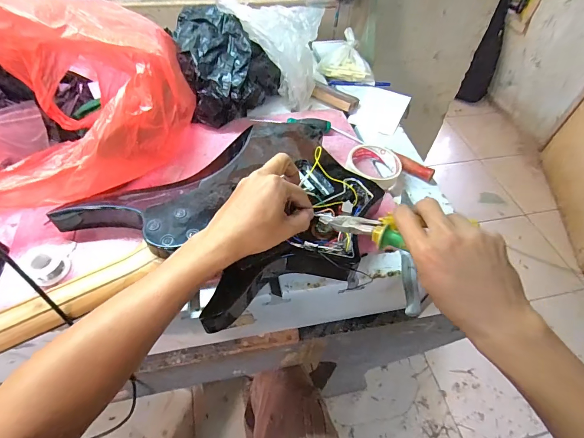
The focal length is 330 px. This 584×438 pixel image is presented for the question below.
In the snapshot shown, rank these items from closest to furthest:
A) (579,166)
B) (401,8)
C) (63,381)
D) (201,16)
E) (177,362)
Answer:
(63,381)
(177,362)
(201,16)
(401,8)
(579,166)

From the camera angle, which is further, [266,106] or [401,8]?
[401,8]

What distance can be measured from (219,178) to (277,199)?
0.484 feet

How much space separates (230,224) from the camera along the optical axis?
0.339 meters

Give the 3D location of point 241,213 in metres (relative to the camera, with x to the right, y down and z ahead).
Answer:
(-0.052, -0.006, 0.344)

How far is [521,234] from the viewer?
1.413 meters

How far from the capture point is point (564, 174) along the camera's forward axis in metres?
1.530

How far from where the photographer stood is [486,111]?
197.4cm

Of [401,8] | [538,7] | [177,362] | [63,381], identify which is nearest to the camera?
[63,381]

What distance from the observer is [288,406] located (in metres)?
0.591

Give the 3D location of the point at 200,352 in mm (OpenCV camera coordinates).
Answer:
(-146, 213, 527)

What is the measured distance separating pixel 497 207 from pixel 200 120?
1433 millimetres

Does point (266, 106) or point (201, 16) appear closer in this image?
point (201, 16)

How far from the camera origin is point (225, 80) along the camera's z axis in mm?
537

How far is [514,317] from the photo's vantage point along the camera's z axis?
0.906 feet

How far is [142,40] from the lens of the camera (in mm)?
428

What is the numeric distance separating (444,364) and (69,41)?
51.77 inches

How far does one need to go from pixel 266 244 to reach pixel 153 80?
26.8cm

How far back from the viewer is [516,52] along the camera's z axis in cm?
182.9

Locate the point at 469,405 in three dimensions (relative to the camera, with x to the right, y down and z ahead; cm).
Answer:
(57.9, 60.8, 107.4)

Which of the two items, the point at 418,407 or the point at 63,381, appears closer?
the point at 63,381

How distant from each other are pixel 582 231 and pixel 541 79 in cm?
85.0

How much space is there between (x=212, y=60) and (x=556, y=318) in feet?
4.630
